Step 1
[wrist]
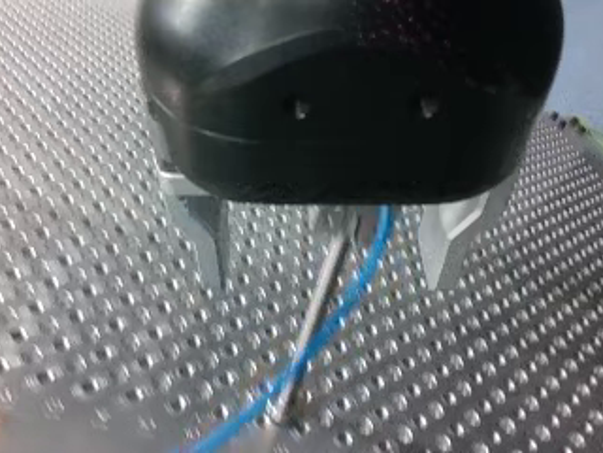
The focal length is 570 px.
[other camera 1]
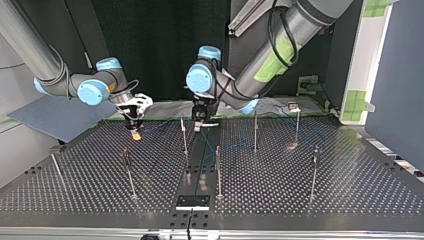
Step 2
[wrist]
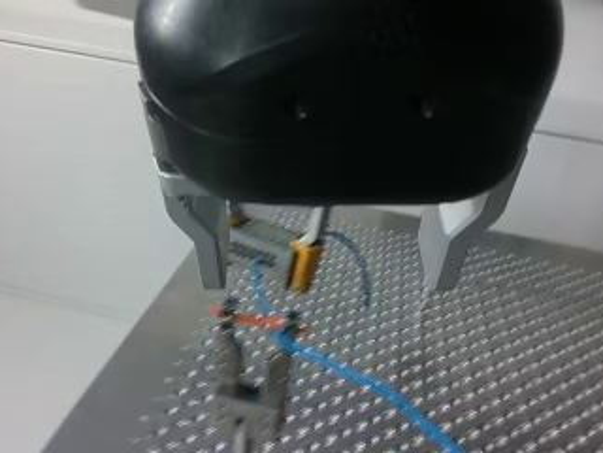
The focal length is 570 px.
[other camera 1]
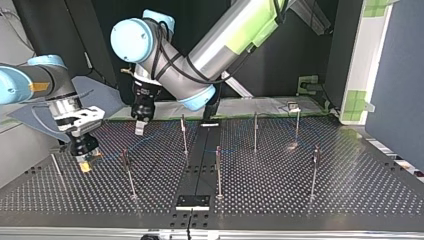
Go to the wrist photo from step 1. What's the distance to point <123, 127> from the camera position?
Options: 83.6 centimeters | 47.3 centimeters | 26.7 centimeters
47.3 centimeters
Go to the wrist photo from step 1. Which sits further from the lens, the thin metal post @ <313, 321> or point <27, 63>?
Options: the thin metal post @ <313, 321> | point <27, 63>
point <27, 63>
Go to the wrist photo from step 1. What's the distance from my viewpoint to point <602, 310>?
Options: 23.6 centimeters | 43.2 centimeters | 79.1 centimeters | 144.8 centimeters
43.2 centimeters
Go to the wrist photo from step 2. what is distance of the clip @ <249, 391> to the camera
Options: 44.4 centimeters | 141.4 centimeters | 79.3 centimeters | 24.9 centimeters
24.9 centimeters
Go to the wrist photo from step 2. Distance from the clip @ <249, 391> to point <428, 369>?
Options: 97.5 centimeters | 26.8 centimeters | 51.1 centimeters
26.8 centimeters
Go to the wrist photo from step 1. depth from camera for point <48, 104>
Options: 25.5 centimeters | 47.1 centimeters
47.1 centimeters
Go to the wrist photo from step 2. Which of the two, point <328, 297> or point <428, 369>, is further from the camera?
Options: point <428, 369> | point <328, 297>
point <328, 297>
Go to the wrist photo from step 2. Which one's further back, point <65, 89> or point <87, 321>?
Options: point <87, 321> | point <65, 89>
point <87, 321>
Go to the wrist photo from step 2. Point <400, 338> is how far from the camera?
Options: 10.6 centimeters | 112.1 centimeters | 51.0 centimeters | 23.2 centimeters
51.0 centimeters
